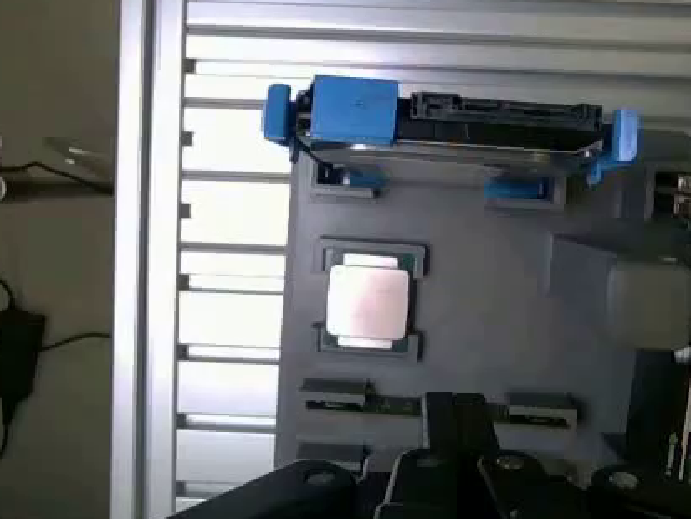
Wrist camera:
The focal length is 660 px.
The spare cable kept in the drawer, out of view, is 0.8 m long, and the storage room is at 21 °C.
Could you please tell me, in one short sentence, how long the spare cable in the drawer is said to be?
The spare cable is said to be 0.8 m long.
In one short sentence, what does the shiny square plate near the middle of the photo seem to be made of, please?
The shiny square plate seems to be made of metal.
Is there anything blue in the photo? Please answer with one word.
Yes
Camera-to-pixel (84, 9) range? Roughly is fine.
128 centimetres
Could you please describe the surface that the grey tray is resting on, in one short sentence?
The tray is resting on a silvery surface with long parallel grooves.
Compare pixel (268, 397) with pixel (20, 513): which one is closer to the camera?
Pixel (268, 397)
Is pixel (673, 323) more in the foreground than the spot located at (397, 405)?
Yes
